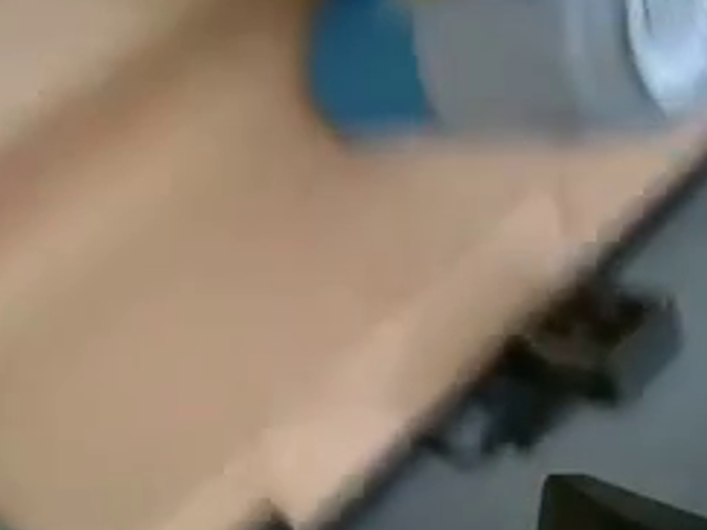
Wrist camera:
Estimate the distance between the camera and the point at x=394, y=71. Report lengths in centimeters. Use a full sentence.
From where the picture was taken, the point at x=394, y=71 is about 31.2 cm away.

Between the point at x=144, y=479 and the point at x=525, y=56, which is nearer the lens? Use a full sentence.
Comparing the point at x=525, y=56 with the point at x=144, y=479, the nearer to the camera is the point at x=525, y=56.

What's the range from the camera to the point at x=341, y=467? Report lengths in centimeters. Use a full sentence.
The point at x=341, y=467 lies at roughly 37.8 cm from the camera.

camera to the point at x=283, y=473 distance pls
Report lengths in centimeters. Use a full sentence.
The camera sees the point at x=283, y=473 at a depth of 36.0 cm.

